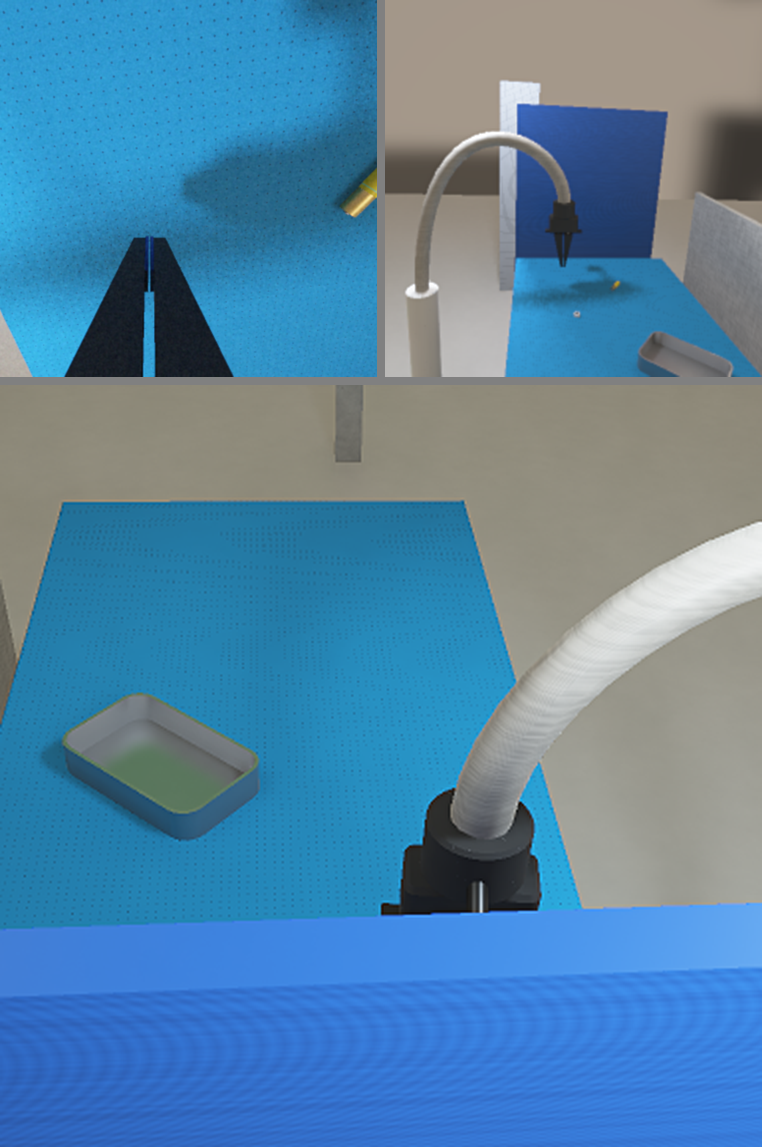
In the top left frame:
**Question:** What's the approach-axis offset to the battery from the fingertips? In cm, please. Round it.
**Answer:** 6 centimeters.

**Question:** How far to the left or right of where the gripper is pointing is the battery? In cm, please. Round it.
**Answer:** 17 centimeters to the right.

